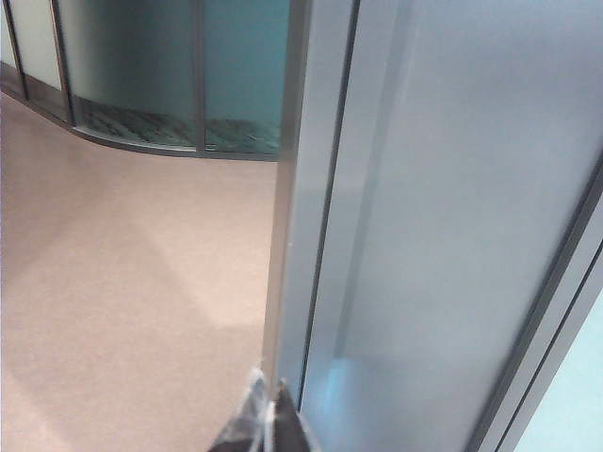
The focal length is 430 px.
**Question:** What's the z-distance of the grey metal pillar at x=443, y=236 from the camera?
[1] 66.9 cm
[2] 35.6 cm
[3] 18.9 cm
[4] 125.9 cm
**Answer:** 2

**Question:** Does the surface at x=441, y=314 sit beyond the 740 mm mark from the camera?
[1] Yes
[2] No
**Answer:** 2

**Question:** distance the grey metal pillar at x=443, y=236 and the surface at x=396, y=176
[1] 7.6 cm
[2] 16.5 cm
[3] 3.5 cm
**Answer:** 1

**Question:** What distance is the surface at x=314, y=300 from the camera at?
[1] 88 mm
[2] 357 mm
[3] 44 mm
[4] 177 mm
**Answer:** 2

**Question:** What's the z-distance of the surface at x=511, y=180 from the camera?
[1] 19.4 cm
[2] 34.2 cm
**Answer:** 2

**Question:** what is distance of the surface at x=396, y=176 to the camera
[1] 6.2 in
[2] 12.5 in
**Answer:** 2

